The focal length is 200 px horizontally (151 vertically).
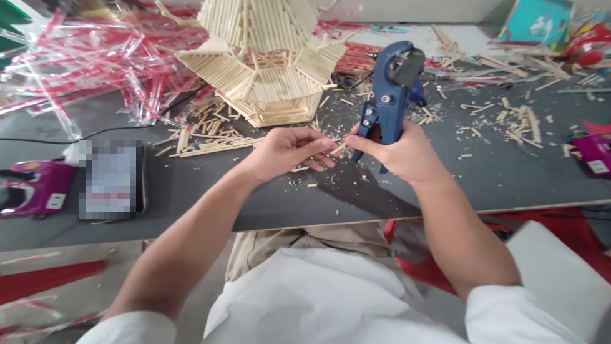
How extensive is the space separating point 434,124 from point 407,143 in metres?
0.224

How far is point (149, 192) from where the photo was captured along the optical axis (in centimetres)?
30.9

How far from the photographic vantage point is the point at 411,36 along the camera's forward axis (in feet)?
1.486

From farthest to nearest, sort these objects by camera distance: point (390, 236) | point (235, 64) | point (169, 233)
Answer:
point (390, 236)
point (235, 64)
point (169, 233)

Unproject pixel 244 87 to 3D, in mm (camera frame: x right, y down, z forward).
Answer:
(-77, -143, 248)

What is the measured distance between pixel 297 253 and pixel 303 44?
0.392 m

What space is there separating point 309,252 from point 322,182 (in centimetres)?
16.0

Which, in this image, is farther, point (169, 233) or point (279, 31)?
point (169, 233)

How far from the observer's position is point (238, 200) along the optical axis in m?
0.258

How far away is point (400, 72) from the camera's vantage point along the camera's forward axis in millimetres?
175

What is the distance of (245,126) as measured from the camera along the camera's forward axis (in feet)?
1.194

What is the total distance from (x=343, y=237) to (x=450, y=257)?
16.4 cm

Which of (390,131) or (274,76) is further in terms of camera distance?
(274,76)

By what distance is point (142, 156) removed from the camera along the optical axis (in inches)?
12.49

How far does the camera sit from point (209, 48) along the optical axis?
274mm

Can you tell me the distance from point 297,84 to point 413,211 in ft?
1.023

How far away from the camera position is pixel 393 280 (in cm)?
33.0

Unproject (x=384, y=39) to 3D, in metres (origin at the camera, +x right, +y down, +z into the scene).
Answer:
(0.190, -0.423, 0.452)

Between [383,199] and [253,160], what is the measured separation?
0.731ft

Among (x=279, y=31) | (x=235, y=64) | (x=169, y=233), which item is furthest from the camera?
(x=235, y=64)

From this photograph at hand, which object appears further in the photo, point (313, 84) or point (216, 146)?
point (216, 146)

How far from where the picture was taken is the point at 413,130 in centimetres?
22.3

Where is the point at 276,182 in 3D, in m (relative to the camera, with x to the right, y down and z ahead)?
(-0.048, 0.023, 0.325)
